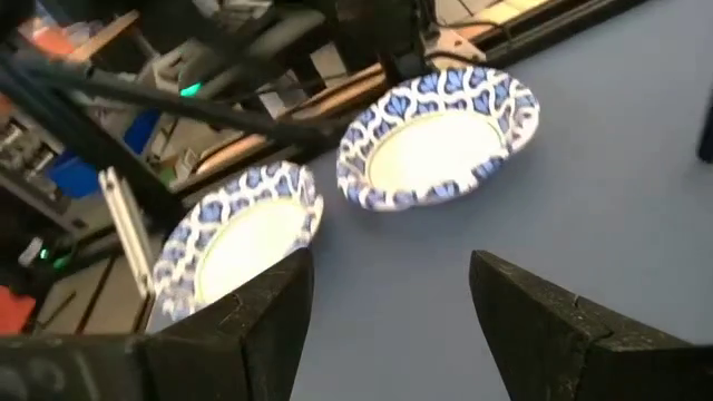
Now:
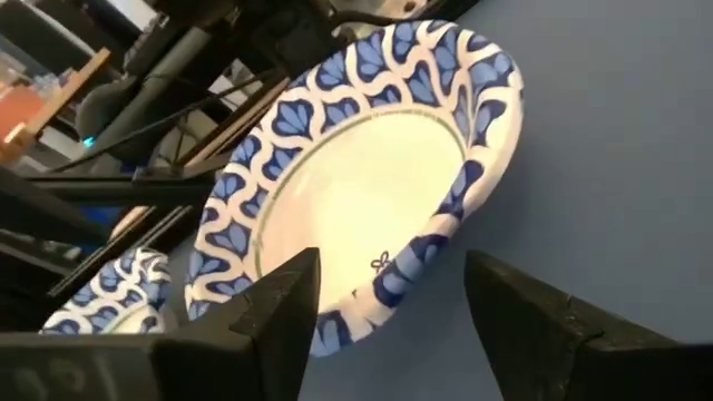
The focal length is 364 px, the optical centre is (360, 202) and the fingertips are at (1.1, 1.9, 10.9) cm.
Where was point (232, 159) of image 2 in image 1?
[357, 121]
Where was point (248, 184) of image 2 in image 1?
[365, 137]
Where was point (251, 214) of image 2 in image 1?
[364, 154]
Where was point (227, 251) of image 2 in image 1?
[357, 169]
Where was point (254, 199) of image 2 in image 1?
[367, 146]
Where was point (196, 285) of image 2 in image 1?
[348, 180]
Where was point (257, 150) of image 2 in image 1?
[372, 119]
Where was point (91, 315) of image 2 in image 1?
[233, 202]
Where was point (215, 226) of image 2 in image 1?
[349, 155]
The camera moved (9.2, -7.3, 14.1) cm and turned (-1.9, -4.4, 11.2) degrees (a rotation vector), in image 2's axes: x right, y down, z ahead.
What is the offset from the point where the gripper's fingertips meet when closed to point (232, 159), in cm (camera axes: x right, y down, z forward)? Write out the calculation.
Same point in image 1: (357, 121)
Lens distortion: small
Corrected for the turn = (357, 121) rotated by (1.9, 4.4, -11.2) degrees = (368, 108)
Shift in x = 368 - 232 = 136 px
Pixels from centre = 368 - 360 = 8 px
Depth = (focal length * move right - pixels from centre * move ahead) / shift = (364 * 9.2 - 8 * 14.1) / 136 = (3348.8 - 112.8) / 136 = 3236 / 136 = 23.8 cm
Right of the camera = (x - centre x) * depth / focal length = (232 - 360) * 23.8 / 364 = -8.4 cm
Down from the camera = (y - centre y) * depth / focal length = (159 - 202) * 23.8 / 364 = -2.8 cm
From the fingertips = (right, down, depth) - fingertips = (-8.4, -2.8, 23.8) - (1.1, 1.9, 10.9) = (-9.5, -4.7, 12.9) cm
Between the fingers? no
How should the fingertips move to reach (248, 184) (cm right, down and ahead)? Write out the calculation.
Same point in image 1: (365, 137)
Lens distortion: small
Corrected for the turn = (365, 137) rotated by (1.9, 4.4, -11.2) degrees = (379, 122)
Shift in x = 379 - 248 = 131 px
Pixels from centre = 379 - 360 = 19 px
Depth = (focal length * move right - pixels from centre * move ahead) / shift = (364 * 9.2 - 19 * 14.1) / 131 = (3348.8 - 267.9) / 131 = 3080.9 / 131 = 23.5 cm
Right of the camera = (x - centre x) * depth / focal length = (248 - 360) * 23.5 / 364 = -7.2 cm
Down from the camera = (y - centre y) * depth / focal length = (184 - 202) * 23.5 / 364 = -1.2 cm
From the fingertips = (right, down, depth) - fingertips = (-7.2, -1.2, 23.5) - (1.1, 1.9, 10.9) = (-8.3, -3.1, 12.6) cm
Between the fingers? no
